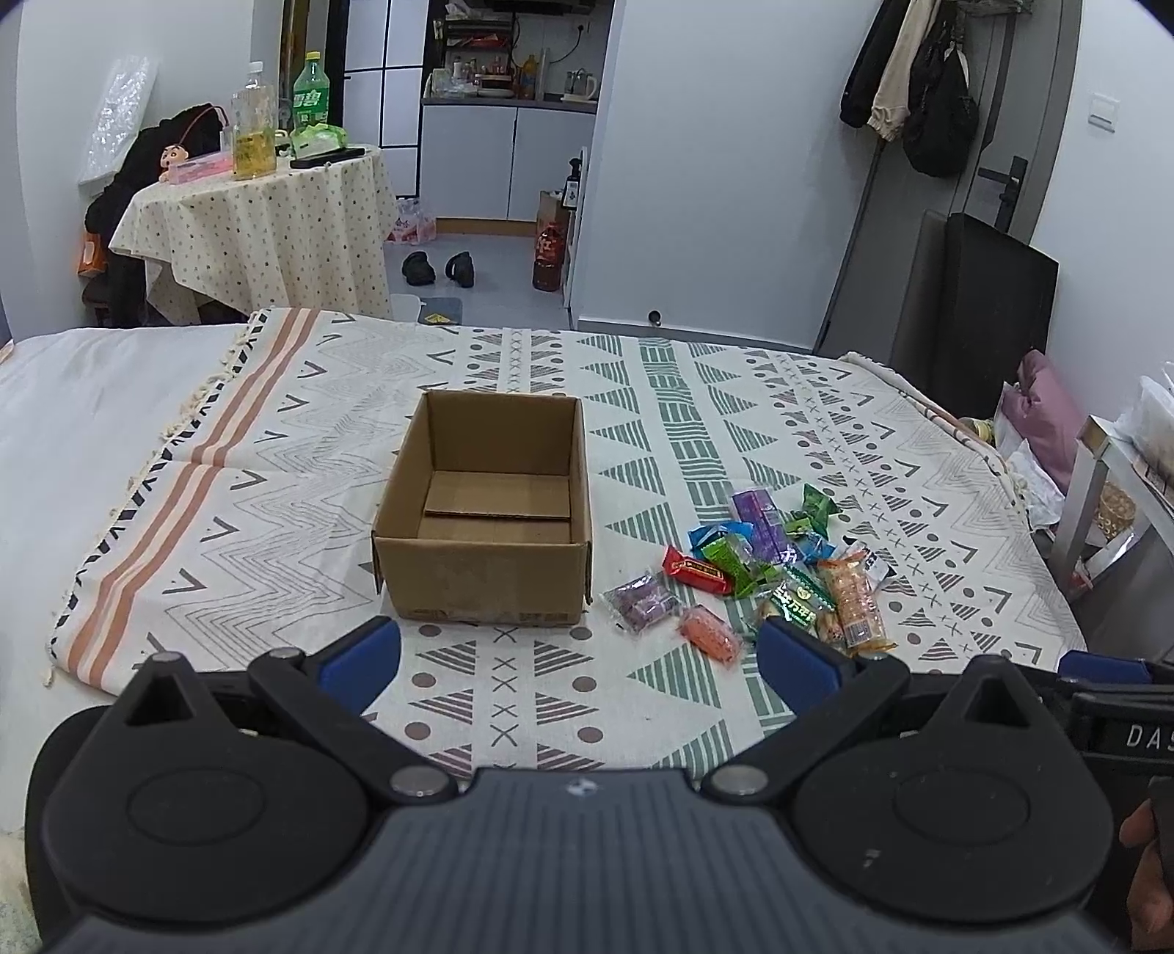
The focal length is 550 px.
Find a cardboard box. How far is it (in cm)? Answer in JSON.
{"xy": [483, 521], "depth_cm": 51.0}
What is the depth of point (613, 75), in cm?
130.5
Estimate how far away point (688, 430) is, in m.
0.69
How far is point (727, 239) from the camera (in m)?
1.67
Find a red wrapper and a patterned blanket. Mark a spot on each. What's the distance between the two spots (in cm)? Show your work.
Red wrapper: at (698, 574), depth ≈ 47.4 cm
Patterned blanket: at (238, 548), depth ≈ 44.9 cm
Difference across the image ≈ 43.3 cm
Depth difference = 47.4 - 44.9 = 2.5 cm
Straight-line distance = sqrt(difference across the image^2 + depth difference^2) = sqrt(43.3^2 + 2.5^2) = 43.4 cm
